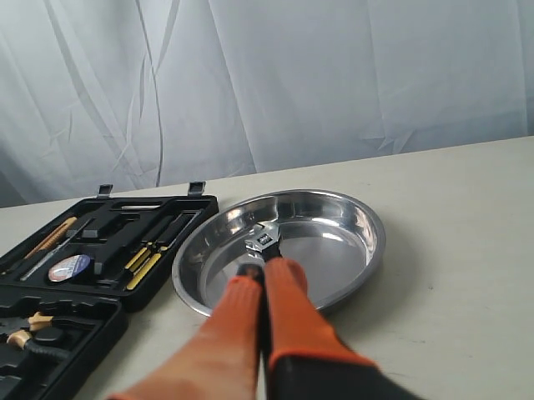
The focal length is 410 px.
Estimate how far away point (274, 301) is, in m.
0.093
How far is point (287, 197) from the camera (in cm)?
55.8
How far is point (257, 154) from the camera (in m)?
0.787
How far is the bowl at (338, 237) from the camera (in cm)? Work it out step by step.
Actual size: about 23.7 cm
Edges: (176, 255), (384, 246)
Size in pixels = sqrt((384 - 176)^2 + (255 - 246)^2) = 208 px
Distance = focal length * actual size / size in pixels = 410 * 23.7 / 208 = 46.7 cm
